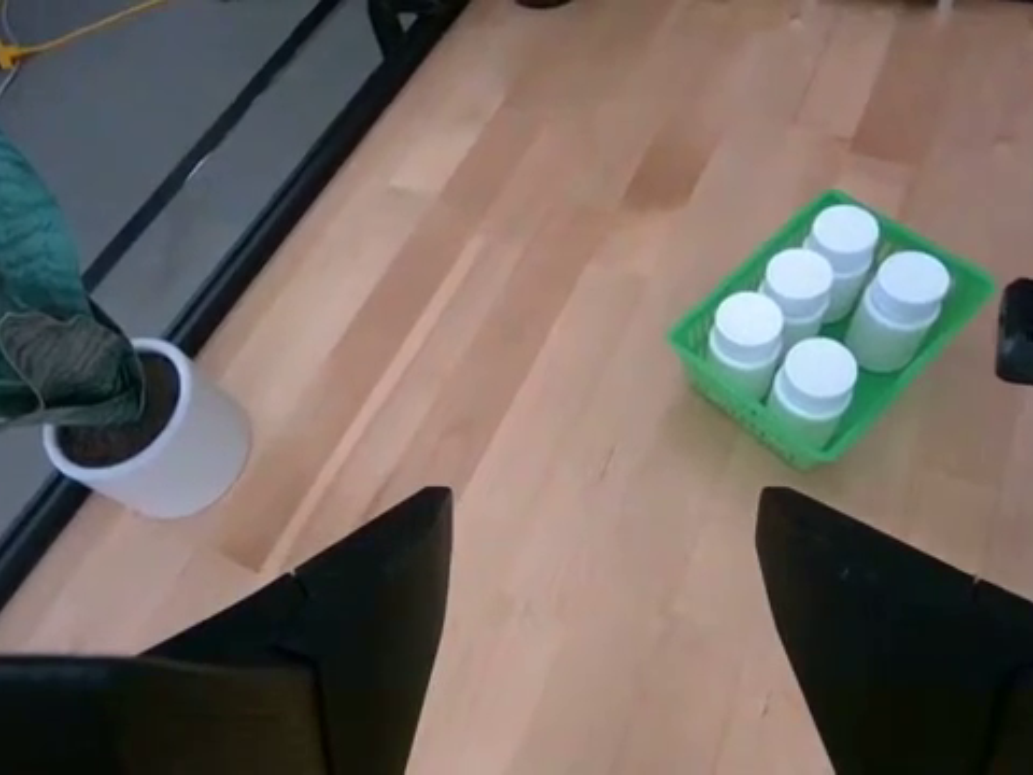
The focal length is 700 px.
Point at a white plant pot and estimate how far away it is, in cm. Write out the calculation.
Position in the image: (179, 474)
Edge pixels: (102, 492), (210, 383)
Size in pixels = √((210 − 102)² + (492 − 383)²) = 153 px
True size ≈ 8.6 cm
Distance = focal length × true size / size in pixels = 700 × 8.6 / 153 = 39.3 cm
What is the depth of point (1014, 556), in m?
0.37
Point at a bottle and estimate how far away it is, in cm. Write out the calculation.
Position in the image: (902, 300)
Edge pixels: (866, 293), (926, 330)
Size in pixels = √((926 − 866)² + (330 − 293)²) = 70 px
True size ≈ 3.7 cm
Distance = focal length × true size / size in pixels = 700 × 3.7 / 70 = 37.0 cm
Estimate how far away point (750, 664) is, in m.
0.36
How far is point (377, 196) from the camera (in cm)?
57.0
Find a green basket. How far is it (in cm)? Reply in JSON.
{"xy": [973, 287], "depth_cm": 38.4}
